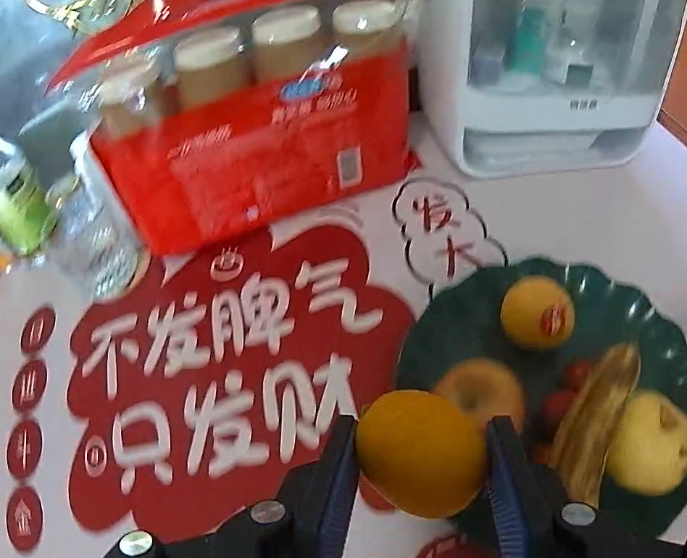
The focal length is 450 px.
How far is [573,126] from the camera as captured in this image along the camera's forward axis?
0.375 meters

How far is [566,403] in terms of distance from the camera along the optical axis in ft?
0.826

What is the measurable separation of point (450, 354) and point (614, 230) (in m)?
0.233

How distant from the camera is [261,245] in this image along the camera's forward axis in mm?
427

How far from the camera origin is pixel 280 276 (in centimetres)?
40.0

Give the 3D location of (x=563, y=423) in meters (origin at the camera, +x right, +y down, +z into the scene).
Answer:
(0.125, 0.083, 0.224)

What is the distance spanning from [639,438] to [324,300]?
0.264 metres

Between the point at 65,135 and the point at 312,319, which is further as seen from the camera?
the point at 65,135

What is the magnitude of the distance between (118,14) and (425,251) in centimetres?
44.0

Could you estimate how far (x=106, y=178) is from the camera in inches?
14.02

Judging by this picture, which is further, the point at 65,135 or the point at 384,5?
the point at 65,135

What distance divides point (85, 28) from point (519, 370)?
57.3 centimetres

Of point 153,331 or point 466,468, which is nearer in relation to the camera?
point 466,468

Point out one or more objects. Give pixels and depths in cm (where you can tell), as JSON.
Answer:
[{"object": "apple", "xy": [480, 392], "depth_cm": 24.3}, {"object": "white cabinet", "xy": [549, 37], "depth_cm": 33.2}, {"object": "green plate", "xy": [665, 334], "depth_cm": 28.1}, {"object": "yellow pear", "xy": [651, 443], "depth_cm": 20.3}, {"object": "glass", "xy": [96, 240]}, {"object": "yellow-orange fruit", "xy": [422, 454], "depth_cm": 9.9}]

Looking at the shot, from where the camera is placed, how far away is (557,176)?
44.3 centimetres

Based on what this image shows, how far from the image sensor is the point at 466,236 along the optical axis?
0.402 m

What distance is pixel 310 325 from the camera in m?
0.362

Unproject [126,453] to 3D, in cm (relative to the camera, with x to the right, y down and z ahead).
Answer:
(-18.0, 13.3, 31.0)
